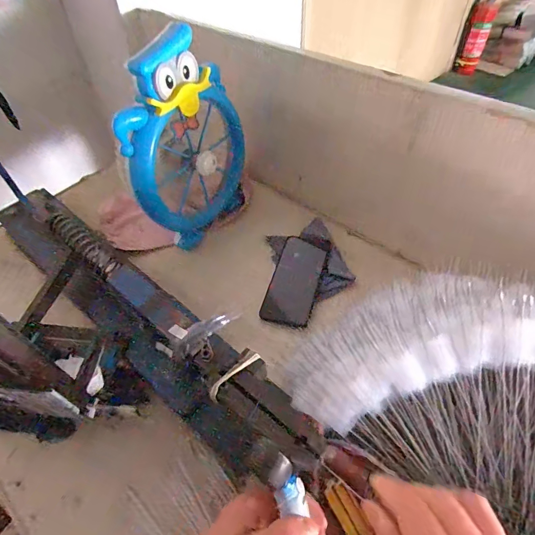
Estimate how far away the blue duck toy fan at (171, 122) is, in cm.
58.6
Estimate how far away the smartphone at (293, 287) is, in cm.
58.3
